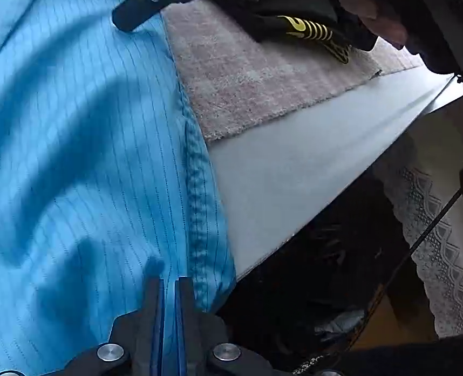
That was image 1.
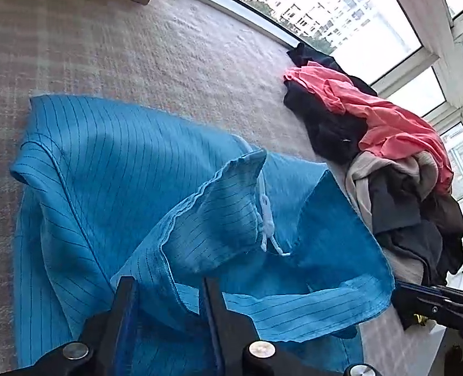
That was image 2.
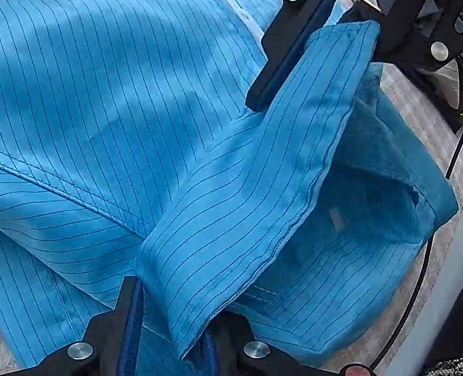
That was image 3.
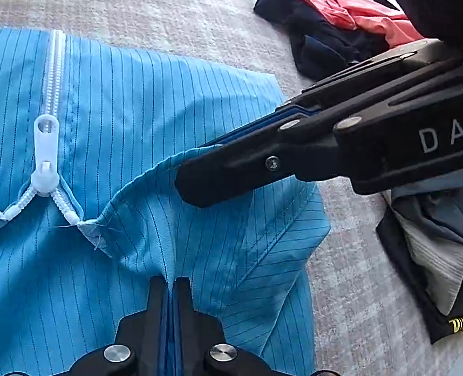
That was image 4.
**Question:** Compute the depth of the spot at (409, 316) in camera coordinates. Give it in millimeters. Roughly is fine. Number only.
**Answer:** 291

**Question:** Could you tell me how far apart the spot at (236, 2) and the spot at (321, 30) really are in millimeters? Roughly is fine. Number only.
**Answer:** 104

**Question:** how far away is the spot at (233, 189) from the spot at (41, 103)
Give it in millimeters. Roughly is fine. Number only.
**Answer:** 83

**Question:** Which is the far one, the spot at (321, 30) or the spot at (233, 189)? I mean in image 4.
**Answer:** spot at (321, 30)

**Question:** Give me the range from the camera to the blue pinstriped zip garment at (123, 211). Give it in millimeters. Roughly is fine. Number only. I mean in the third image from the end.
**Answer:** 169

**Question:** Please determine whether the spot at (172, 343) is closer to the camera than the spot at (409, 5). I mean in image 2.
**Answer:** yes

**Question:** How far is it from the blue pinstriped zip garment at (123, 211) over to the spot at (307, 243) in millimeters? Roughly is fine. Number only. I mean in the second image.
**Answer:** 155

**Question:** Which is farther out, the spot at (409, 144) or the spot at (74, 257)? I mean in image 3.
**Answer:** spot at (409, 144)

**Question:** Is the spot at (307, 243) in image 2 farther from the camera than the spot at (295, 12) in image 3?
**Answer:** yes

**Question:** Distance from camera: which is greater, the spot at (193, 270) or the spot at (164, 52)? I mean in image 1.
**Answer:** spot at (164, 52)

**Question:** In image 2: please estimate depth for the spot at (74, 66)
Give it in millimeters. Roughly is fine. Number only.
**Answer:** 251

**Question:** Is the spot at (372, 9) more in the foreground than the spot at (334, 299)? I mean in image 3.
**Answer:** yes

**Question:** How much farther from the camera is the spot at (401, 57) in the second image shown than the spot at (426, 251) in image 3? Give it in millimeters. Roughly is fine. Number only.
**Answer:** 684

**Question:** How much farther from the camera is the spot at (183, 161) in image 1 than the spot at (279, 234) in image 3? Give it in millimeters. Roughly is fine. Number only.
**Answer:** 62

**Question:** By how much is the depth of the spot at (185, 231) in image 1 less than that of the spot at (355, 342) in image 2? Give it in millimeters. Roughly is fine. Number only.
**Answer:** 151

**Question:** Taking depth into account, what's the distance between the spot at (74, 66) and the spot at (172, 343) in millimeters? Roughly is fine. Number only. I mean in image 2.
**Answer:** 236

